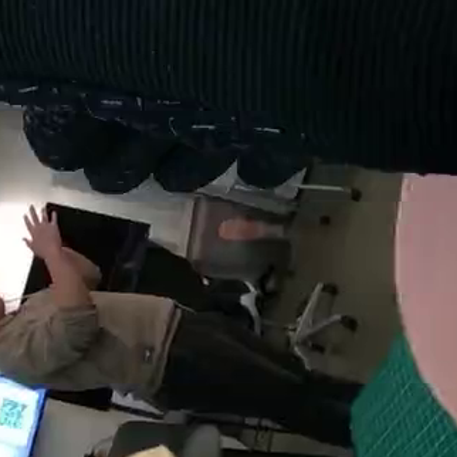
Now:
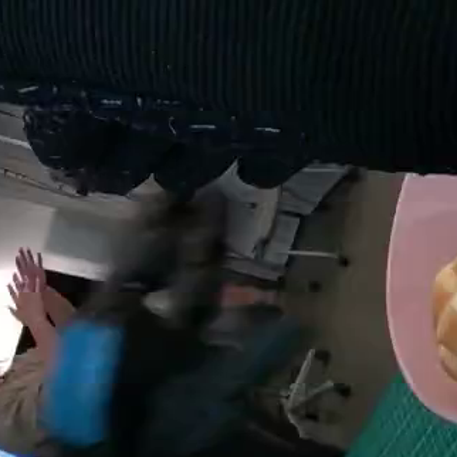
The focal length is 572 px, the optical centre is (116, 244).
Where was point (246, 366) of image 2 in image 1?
moved
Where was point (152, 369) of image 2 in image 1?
moved
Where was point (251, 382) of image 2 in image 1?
moved
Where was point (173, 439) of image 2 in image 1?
moved
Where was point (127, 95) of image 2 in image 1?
on the gripper
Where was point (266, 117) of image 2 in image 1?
on the gripper
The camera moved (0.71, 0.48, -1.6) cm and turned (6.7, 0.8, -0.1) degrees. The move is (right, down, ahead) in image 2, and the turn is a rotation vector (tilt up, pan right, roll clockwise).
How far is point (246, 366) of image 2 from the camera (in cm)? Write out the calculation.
In image 1: it moved, so can't triangulate
Depth ≈ 18.1 cm
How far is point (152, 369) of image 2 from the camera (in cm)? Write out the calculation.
In image 1: it moved, so can't triangulate
Depth ≈ 19.3 cm
